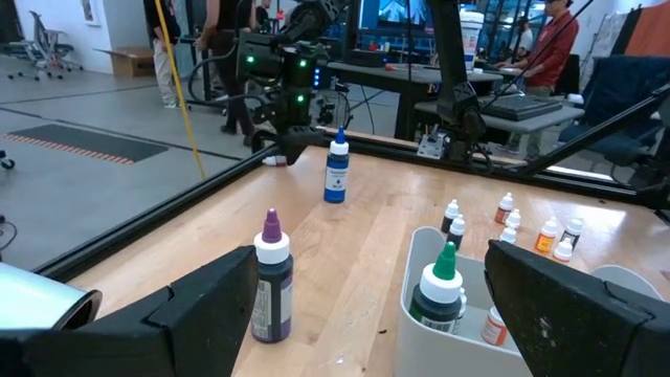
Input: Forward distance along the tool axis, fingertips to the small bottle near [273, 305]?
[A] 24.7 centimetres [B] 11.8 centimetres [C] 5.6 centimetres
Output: B
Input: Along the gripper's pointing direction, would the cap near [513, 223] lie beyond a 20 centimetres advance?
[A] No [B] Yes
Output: B
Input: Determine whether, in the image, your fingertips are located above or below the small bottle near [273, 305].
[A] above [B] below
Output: A
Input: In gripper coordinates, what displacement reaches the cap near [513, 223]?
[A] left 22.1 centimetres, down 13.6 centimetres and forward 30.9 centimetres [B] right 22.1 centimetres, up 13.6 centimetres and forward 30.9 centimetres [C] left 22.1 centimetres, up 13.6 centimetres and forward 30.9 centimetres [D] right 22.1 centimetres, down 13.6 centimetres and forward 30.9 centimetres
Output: D
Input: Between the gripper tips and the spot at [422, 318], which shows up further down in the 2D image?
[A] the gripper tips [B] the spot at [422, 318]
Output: B
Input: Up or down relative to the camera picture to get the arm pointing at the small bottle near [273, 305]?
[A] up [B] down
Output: B
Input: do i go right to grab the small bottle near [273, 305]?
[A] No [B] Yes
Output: A
